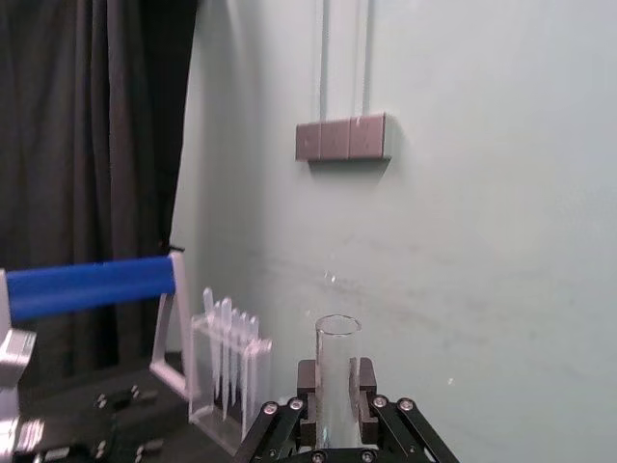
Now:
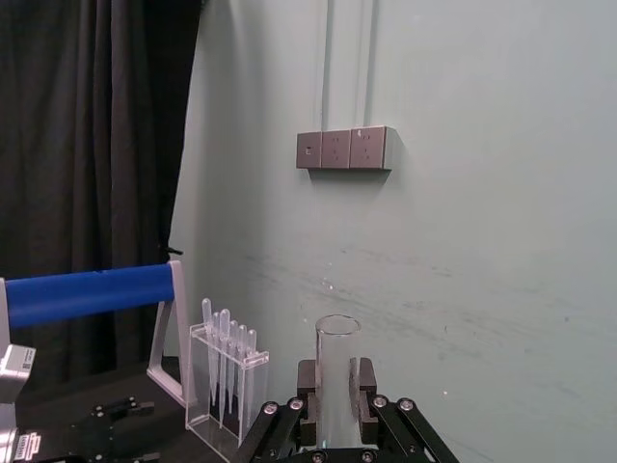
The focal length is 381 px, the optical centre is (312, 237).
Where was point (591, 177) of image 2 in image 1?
out of view
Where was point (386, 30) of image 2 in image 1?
out of view
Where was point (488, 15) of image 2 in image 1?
out of view
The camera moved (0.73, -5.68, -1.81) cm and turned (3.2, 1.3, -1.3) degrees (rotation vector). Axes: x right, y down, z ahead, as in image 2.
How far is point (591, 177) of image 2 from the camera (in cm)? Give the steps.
Match in image 1: out of view, so can't triangulate
Estimated depth ≈ 56.2 cm
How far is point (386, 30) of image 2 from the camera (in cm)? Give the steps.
Match in image 1: out of view, so can't triangulate
Estimated depth ≈ 79.4 cm
